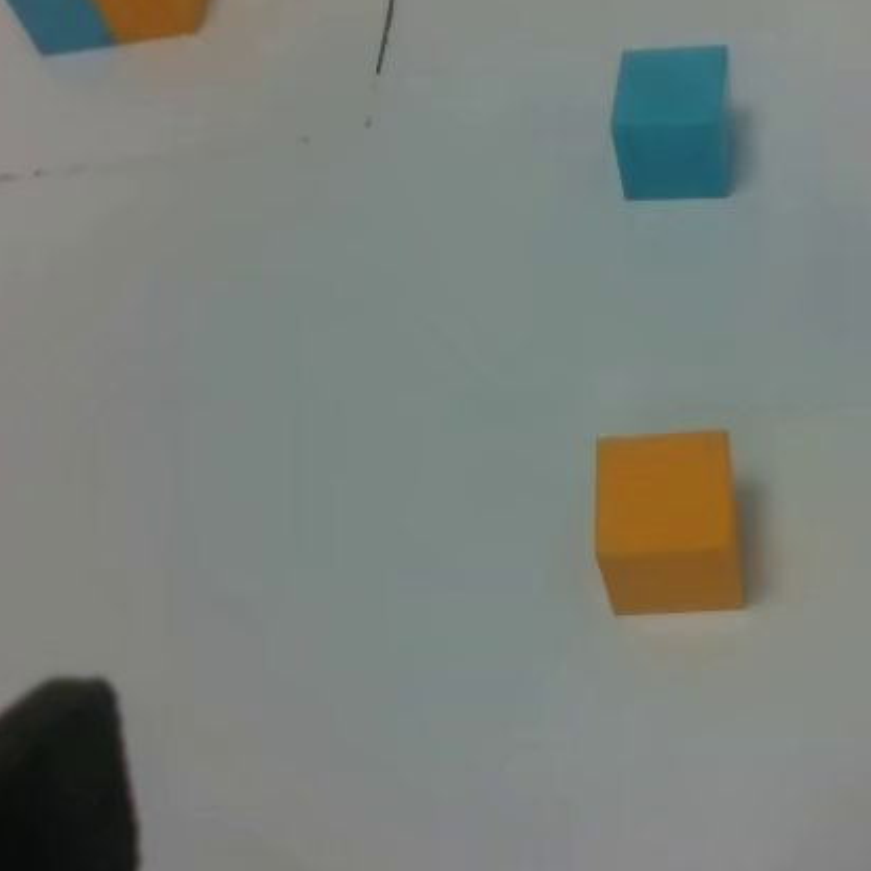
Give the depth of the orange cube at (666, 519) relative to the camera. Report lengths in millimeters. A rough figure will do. about 362 mm
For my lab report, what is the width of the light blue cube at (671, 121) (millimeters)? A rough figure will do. about 43 mm
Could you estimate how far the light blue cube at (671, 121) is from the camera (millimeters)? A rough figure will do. about 455 mm
